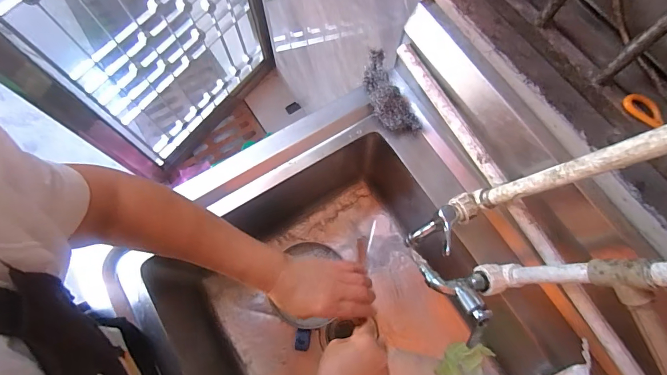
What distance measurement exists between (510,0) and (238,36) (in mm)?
968

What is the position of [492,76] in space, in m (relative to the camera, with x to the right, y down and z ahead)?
(0.200, -0.139, 0.451)

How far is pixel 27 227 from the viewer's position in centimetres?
24.7

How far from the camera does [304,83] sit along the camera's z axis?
1.42 meters

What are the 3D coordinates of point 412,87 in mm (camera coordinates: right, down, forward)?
(128, -163, 583)

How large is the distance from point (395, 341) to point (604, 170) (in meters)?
0.50

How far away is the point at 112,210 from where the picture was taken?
34.0cm

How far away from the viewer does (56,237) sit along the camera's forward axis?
0.28 meters

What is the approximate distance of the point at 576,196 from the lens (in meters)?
0.42

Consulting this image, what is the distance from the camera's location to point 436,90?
0.50 meters

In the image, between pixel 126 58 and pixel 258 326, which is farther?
pixel 126 58

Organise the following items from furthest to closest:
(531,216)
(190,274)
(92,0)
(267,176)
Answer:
(92,0)
(190,274)
(267,176)
(531,216)

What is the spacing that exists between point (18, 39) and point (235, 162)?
1.816 ft

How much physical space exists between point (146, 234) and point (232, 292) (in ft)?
1.21

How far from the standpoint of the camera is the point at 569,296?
0.44m

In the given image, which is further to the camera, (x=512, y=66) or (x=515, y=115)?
(x=512, y=66)

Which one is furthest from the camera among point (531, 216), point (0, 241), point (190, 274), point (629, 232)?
point (190, 274)

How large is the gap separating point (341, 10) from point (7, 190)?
1310mm

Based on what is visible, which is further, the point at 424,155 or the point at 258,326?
the point at 258,326

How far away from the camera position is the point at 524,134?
0.43 meters

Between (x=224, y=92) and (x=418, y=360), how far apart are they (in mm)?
1111

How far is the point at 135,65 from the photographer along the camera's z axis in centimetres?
97.3

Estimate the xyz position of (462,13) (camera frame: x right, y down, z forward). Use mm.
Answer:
(183, -248, 511)
